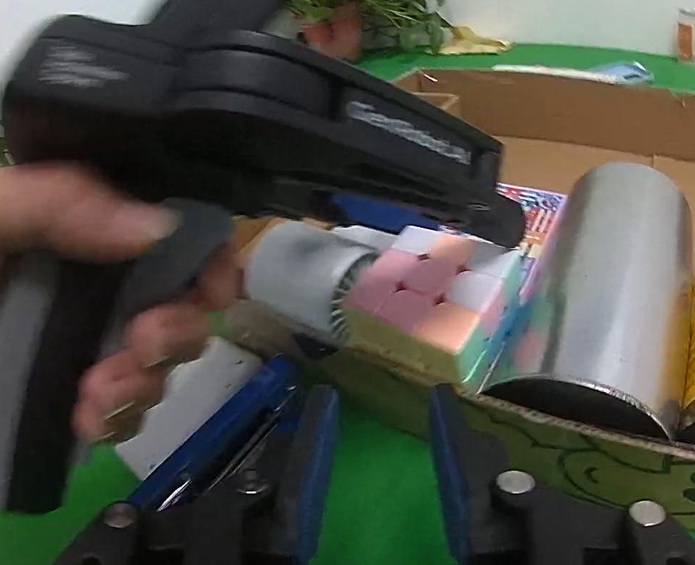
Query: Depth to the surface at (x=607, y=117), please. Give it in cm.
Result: The depth is 38.9 centimetres.
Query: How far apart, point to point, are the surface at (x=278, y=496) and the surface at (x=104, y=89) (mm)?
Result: It comes to 83 millimetres.
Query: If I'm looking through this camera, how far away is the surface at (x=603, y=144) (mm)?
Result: 408 millimetres, roughly.
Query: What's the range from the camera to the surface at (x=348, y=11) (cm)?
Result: Looks like 96.7 centimetres.
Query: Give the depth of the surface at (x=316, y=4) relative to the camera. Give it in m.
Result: Around 0.932 metres.
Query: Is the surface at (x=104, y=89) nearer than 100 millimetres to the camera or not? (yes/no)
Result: Yes.
